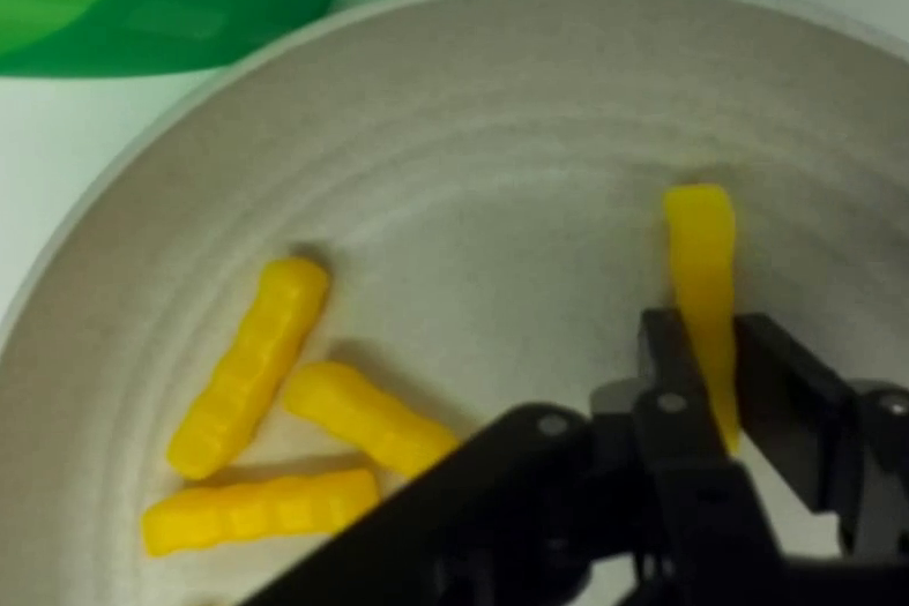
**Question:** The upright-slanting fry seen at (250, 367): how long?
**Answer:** Approximately 5.4 centimetres

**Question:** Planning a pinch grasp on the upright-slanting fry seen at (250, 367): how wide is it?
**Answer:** Approximately 1.3 centimetres

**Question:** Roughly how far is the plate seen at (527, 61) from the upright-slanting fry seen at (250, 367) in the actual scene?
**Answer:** Approximately 8.7 centimetres

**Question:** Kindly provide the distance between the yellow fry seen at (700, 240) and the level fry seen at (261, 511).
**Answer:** Approximately 11.0 centimetres

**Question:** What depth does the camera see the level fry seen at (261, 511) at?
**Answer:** Approximately 18.2 centimetres

